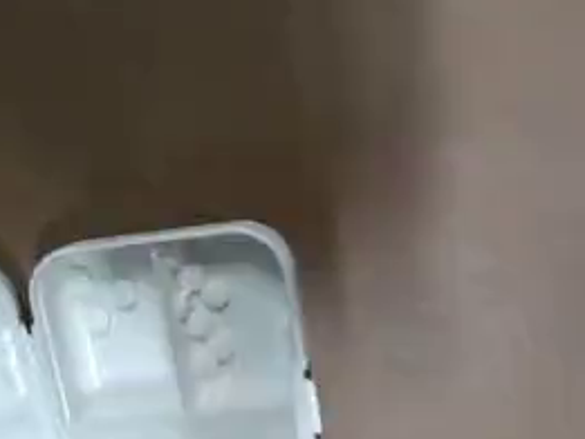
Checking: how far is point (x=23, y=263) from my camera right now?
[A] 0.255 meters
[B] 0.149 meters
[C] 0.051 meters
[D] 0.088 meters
A
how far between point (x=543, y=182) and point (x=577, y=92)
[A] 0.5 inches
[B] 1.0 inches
B
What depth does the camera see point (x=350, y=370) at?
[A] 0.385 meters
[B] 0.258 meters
B
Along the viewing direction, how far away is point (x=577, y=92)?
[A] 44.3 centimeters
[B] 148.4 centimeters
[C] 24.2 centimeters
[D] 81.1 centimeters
C
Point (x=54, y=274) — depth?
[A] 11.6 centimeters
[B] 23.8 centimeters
B
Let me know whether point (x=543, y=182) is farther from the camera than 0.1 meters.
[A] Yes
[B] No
A
